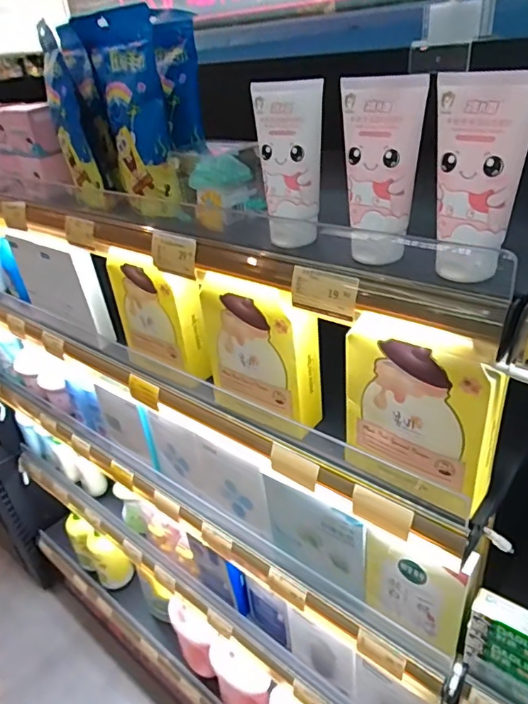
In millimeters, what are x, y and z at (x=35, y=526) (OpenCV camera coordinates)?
(-751, 572, 1694)

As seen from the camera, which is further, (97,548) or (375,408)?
(97,548)

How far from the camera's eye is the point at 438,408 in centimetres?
43.6

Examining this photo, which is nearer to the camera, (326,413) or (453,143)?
(453,143)

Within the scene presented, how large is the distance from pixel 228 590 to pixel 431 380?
2.323 ft

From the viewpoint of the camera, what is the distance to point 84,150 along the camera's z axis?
2.054 feet

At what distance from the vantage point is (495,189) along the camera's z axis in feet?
1.11

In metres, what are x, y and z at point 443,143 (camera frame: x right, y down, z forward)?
(0.123, -0.143, 0.355)

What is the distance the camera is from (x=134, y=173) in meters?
0.59

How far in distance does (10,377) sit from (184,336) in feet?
2.66

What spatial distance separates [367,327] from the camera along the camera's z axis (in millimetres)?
450

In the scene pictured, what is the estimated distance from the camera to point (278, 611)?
0.87 metres

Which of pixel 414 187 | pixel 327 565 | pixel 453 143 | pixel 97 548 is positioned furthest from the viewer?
pixel 97 548

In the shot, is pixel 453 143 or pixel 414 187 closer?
pixel 453 143

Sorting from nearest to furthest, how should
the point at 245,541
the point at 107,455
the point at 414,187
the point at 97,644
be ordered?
1. the point at 414,187
2. the point at 245,541
3. the point at 107,455
4. the point at 97,644

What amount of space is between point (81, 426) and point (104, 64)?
724 millimetres

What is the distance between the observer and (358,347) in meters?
0.47

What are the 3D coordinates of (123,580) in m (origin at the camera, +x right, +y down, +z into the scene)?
(-0.391, 0.638, 1.440)

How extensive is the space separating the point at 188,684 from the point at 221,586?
1.630 feet

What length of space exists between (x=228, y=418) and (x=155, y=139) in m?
0.34

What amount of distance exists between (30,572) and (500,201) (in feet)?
6.47

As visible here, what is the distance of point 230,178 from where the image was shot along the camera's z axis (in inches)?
20.14

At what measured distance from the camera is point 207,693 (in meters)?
1.24
